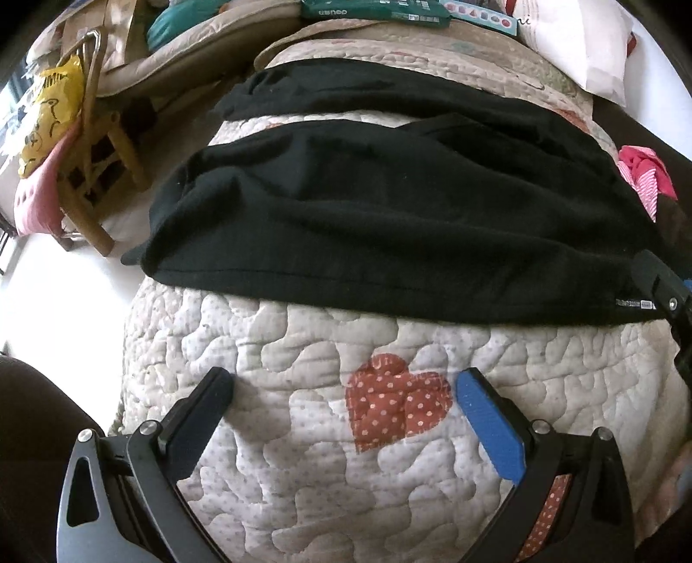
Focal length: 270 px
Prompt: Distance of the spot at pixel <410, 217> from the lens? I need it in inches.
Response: 5 inches, roughly.

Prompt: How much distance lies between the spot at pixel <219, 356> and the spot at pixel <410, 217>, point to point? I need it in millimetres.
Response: I'd say 110 millimetres.

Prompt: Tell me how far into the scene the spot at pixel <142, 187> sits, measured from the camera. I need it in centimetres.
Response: Around 62 centimetres.

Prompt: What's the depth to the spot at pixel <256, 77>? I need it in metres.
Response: 0.22 metres, roughly.

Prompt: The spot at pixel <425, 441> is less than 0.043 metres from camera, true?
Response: No

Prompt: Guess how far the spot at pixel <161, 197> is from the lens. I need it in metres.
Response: I'd estimate 0.15 metres.

